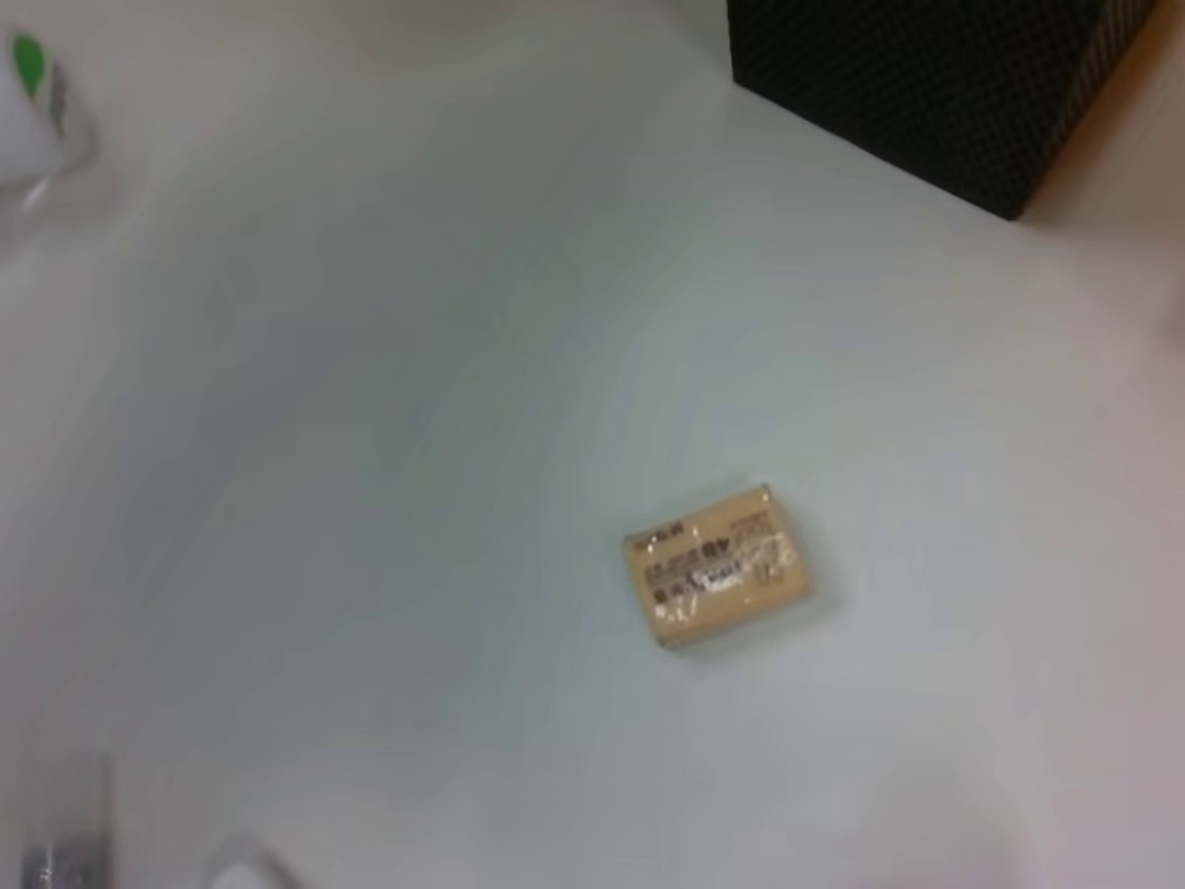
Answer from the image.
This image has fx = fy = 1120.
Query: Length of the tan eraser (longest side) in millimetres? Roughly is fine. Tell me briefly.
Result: 32 mm.
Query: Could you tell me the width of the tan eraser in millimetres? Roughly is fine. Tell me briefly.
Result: Something like 23 mm.
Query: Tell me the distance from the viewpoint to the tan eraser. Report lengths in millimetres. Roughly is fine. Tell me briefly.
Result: Approximately 216 mm.
